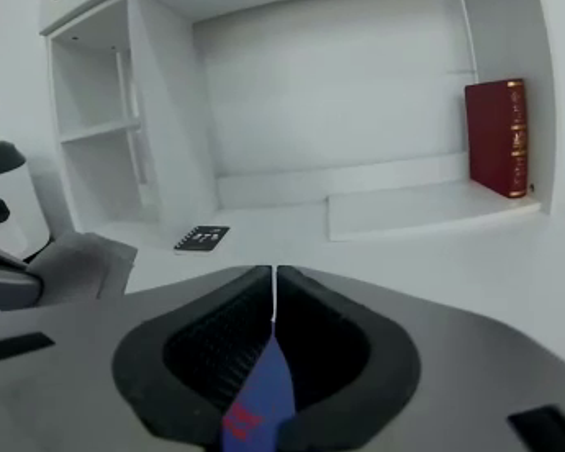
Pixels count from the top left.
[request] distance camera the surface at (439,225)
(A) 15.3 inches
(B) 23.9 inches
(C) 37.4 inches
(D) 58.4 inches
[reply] (A)
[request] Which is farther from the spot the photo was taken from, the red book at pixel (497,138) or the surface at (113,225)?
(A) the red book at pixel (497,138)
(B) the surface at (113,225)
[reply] (B)
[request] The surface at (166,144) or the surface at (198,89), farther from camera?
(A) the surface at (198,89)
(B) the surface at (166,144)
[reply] (A)
